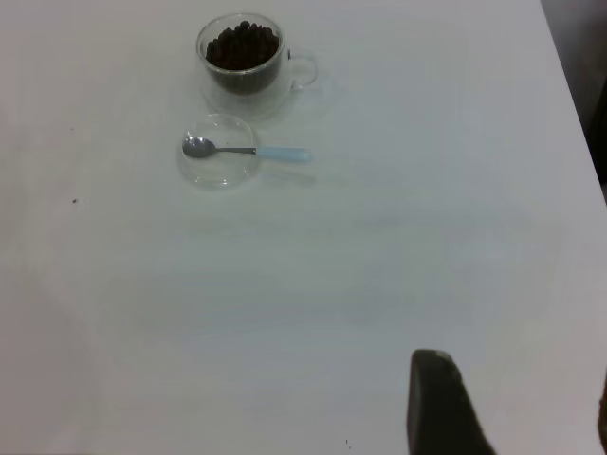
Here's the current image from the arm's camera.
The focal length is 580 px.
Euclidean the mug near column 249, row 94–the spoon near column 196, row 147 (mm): 76
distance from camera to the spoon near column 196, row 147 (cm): 58.0
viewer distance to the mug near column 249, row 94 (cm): 58.3
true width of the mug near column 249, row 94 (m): 0.110
